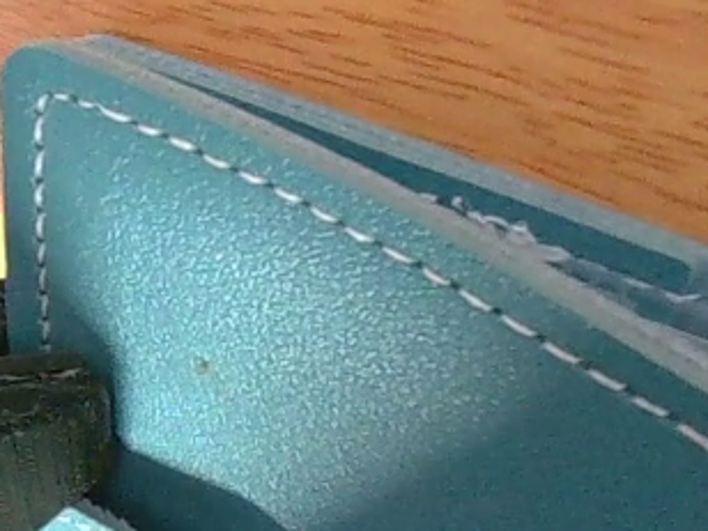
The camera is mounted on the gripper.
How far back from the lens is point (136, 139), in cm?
It's 6.8 centimetres away.
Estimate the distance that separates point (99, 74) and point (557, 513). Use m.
Roughly 0.046 metres in a straight line.
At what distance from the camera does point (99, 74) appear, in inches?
2.6 inches from the camera.
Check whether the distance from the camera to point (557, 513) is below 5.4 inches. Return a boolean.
True
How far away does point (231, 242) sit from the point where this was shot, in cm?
6.8 centimetres from the camera.
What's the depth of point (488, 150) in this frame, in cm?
Looks like 7.3 centimetres.
